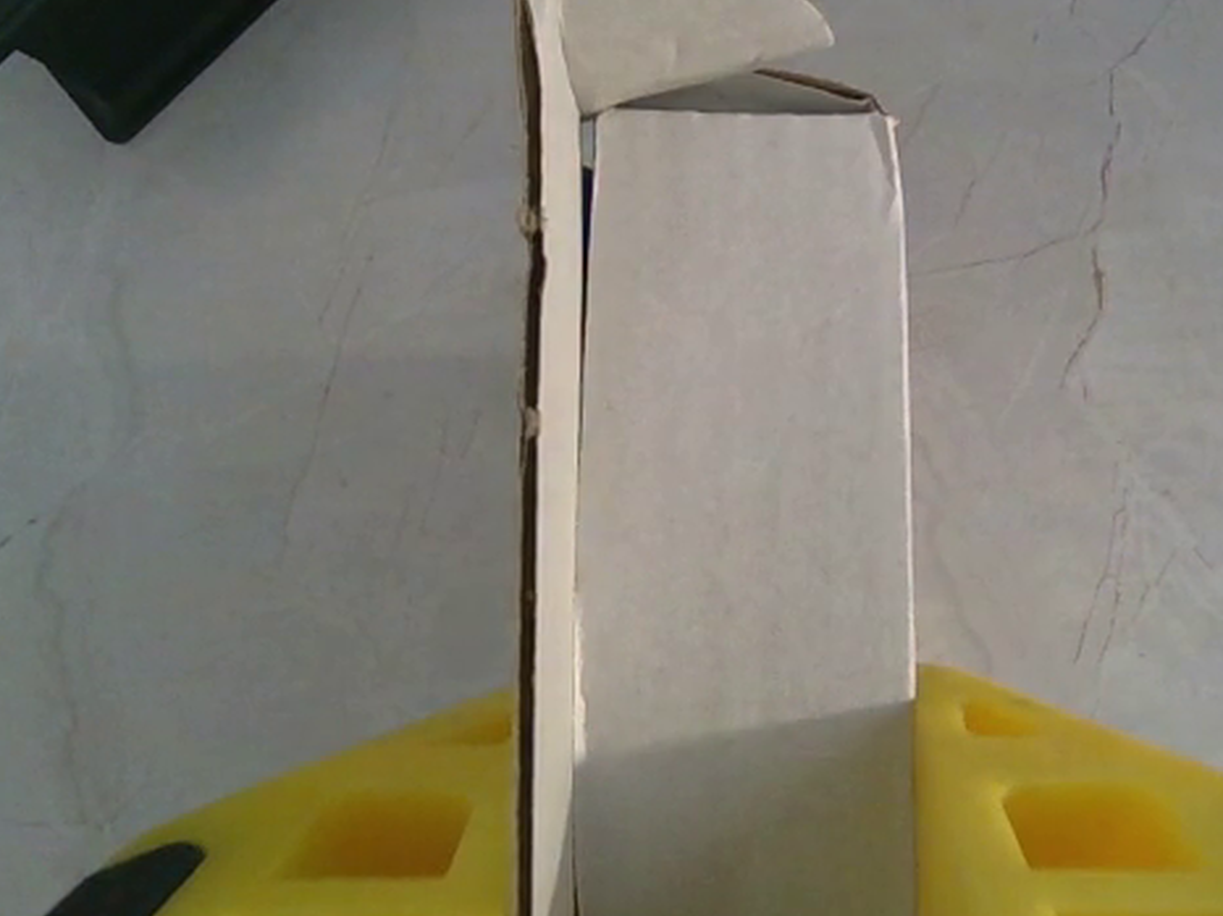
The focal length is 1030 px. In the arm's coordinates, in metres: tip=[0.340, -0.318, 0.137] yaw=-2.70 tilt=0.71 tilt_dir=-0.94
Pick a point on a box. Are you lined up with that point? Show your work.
Box: pixel (720, 618)
Going straight down, the gripper lands at: (734, 734)
Gap right in the image ≈ 0.002 m
Gap up in the image ≈ 0.010 m
Image right, in the arm's axes = (cos(yaw), sin(yaw)) = (cos(-2.70), sin(-2.70)) = (-0.904, -0.427)
Image up, in the arm's axes = (-sin(yaw), cos(yaw)) = (0.427, -0.904)
Move = gap right * image right + gap up * image up = 0.002 * (-0.904, -0.427) + 0.010 * (0.427, -0.904) = (0.002, -0.010) m
New position = tip + move = (0.340, -0.318) + (0.002, -0.010) = (0.342, -0.328) m
Distance to move = sqrt(0.002^2 + (-0.010)^2) = 0.010 m
Lined up (within 0.02 m)? 0.010 < 0.02, so yes
